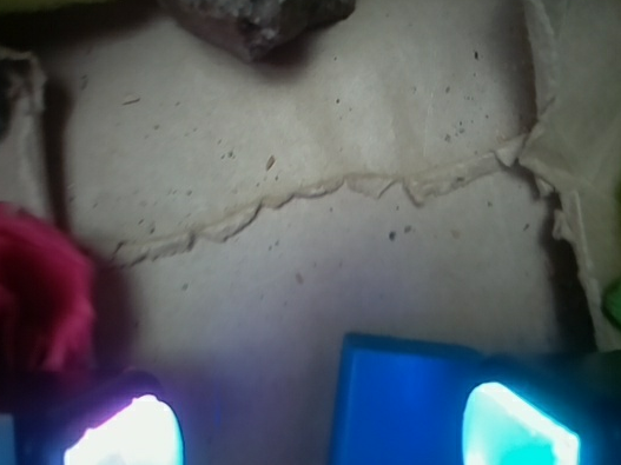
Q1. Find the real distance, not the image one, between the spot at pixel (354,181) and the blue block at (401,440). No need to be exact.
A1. approx. 6 cm

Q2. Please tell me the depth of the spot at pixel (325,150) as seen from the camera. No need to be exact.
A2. approx. 9 cm

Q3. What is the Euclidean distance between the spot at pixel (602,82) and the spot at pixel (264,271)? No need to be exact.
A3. approx. 9 cm

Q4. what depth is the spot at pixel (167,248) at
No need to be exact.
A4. approx. 9 cm

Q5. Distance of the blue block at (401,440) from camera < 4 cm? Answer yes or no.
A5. no

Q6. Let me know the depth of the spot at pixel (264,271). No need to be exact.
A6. approx. 9 cm

